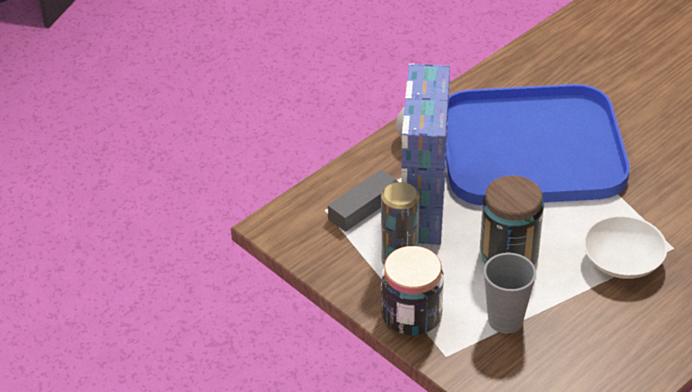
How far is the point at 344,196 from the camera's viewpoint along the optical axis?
2.255 metres

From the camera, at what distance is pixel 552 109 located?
2.428 metres

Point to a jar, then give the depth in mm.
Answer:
(412, 291), 2033 mm

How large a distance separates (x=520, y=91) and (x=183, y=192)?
1.230m

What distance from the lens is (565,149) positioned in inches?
92.92

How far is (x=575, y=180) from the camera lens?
231.1 cm

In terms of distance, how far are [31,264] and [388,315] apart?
143.8 centimetres

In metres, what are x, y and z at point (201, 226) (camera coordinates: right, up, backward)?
(-0.322, -0.068, -3.394)

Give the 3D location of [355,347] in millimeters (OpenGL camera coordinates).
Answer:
(19, -311, -3136)

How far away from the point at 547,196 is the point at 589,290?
0.184 meters

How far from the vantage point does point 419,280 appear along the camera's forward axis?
2037 mm

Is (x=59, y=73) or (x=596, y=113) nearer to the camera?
(x=596, y=113)

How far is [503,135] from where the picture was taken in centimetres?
238.5

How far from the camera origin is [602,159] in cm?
234.3

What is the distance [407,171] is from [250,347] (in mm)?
1109

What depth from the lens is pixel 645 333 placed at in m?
2.095

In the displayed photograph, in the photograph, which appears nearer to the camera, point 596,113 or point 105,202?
point 596,113

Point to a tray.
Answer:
(536,141)
